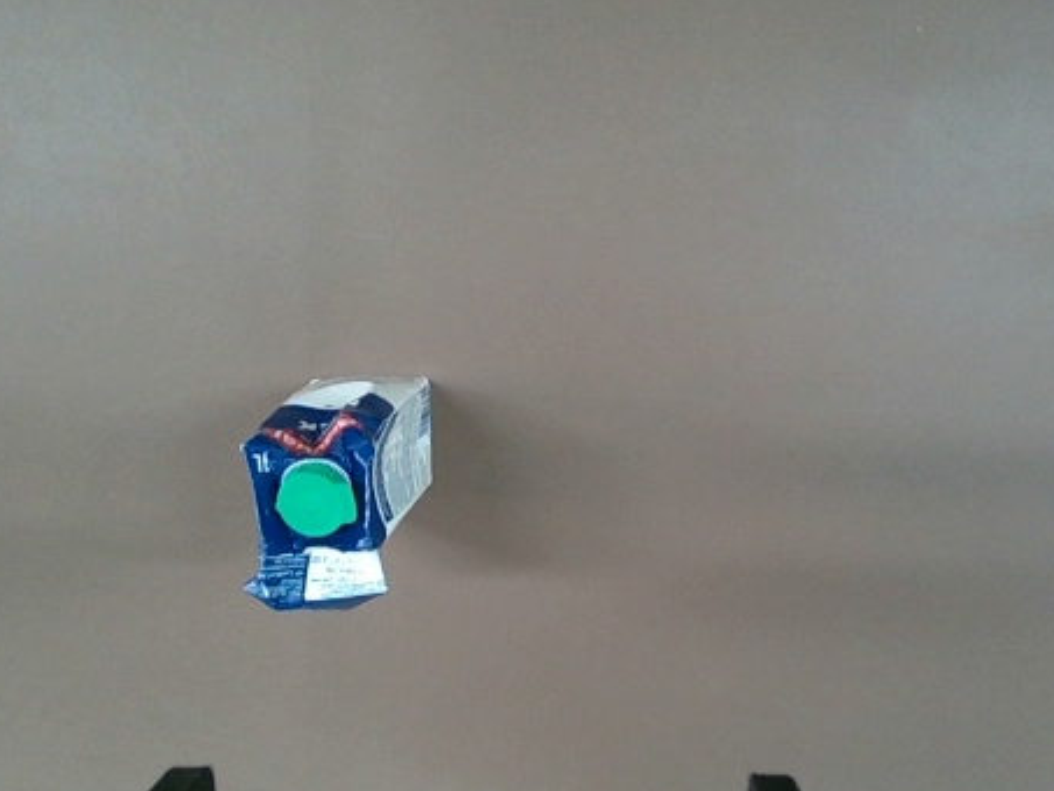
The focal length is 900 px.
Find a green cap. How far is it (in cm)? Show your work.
Position in the image: (315, 499)
Edges: (279, 516), (350, 480)
Size in pixels = sqrt((350 - 279)**2 + (516 - 480)**2) = 80 px
Physical size ~ 3.6 cm
Depth = focal length * physical size / size in pixels = 900 * 3.6 / 80 = 40.5 cm
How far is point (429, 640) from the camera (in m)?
0.614
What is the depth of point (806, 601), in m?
0.610
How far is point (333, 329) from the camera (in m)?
0.562
